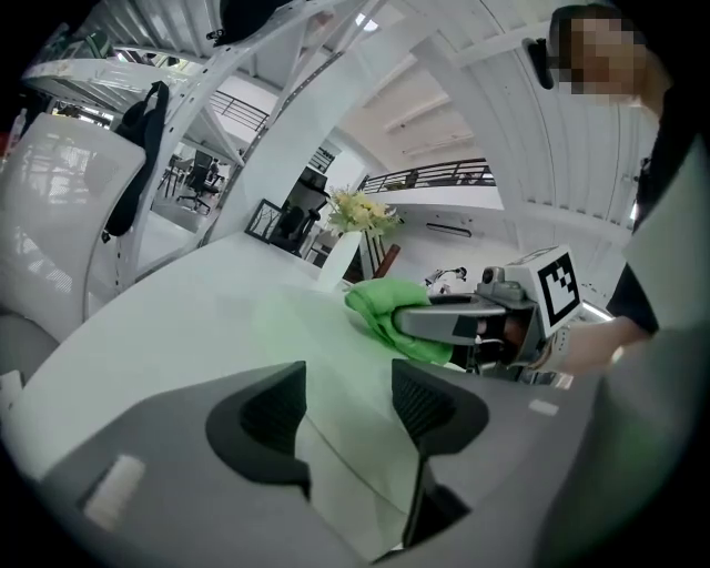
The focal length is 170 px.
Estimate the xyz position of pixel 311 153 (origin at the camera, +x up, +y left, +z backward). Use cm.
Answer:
(53.3, 15.7, -59.3)

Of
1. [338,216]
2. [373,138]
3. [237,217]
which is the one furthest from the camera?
[373,138]

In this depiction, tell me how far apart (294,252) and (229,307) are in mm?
1162

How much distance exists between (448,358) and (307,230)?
1276 millimetres

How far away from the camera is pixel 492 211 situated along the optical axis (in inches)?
81.35

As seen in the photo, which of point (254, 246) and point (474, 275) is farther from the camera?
point (474, 275)

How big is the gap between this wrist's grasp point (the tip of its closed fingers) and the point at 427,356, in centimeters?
9.4

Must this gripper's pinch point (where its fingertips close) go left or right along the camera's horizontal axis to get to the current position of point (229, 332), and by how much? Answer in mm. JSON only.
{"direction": "left", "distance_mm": 128}

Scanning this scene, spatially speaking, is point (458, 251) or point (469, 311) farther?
point (458, 251)

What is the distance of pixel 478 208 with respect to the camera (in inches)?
87.79

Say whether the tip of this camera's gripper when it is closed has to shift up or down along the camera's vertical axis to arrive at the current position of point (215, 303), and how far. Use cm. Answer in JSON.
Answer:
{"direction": "up", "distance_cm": 2.6}

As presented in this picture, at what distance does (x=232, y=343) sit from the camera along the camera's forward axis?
135 millimetres

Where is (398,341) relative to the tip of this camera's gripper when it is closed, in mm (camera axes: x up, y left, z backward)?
(-9, -43, -52)

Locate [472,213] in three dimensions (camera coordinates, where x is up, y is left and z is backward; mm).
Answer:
(1219, -2231, -2510)

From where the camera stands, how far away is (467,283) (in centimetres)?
309.5

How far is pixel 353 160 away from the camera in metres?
5.59

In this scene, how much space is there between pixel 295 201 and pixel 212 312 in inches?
60.82

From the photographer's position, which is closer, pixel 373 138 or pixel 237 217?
pixel 237 217

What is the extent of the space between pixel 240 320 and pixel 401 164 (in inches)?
284.02

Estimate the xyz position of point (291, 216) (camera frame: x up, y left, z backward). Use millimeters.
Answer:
(581, 522, -1422)

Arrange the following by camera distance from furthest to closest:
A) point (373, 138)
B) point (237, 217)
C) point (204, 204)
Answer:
point (373, 138) → point (204, 204) → point (237, 217)

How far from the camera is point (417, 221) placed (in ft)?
14.64

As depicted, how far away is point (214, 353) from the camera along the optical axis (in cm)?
11.2

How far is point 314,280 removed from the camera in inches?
20.71

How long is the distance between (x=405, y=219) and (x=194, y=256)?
5.37 meters

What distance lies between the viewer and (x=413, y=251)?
172.23 inches

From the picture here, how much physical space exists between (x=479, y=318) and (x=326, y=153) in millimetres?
7302
